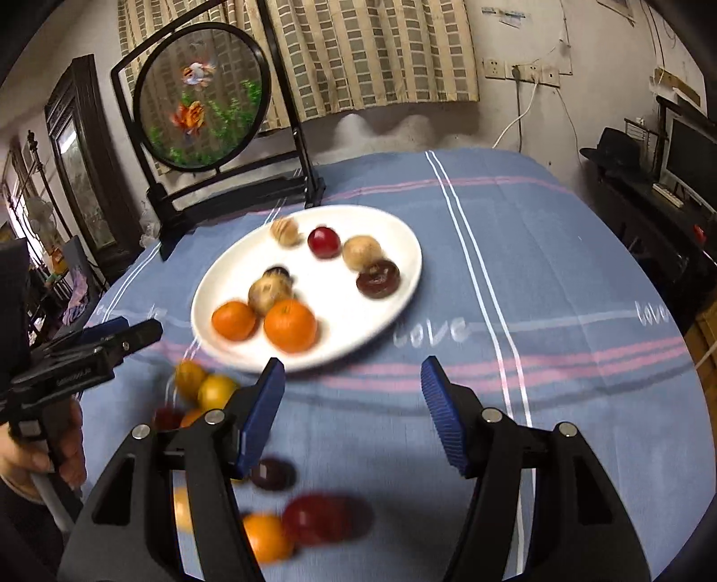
> Tell me if point x=343, y=408 is nearer to the camera than 5 inches.
no
> What's the depth of point x=367, y=146 in this frame, in inches? Just the number.
38.7
> Along the viewing direction, how far away is point x=145, y=203, in inches? Just the number.
47.7
> Say the depth of point x=179, y=94. Give it in inches. Just the number.
12.5
> I want to know how far point x=179, y=94 is from point x=367, y=146. Give it in inches. Just the number.
31.0
> I want the one farther from the camera, point x=274, y=272 or point x=294, y=306.
point x=274, y=272
> Find the distance between point x=284, y=207 and the camera. Give it in inches. Just the number.
19.4
